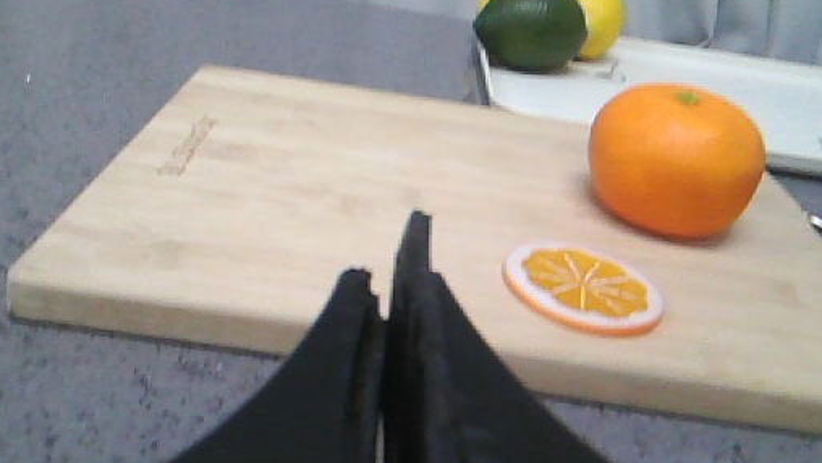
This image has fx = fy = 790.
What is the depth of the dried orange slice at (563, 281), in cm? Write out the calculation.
Physical size ≈ 5.7 cm
Edge pixels: (507, 261), (660, 316)
Apparent size = √((660 - 507)² + (316 - 261)²) = 163 px
Distance from the camera = focal length × physical size / apparent size = 790 × 5.7 / 163 = 27.6 cm
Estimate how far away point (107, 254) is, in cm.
27.3
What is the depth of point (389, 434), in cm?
10.5
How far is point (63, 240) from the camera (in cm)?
27.7
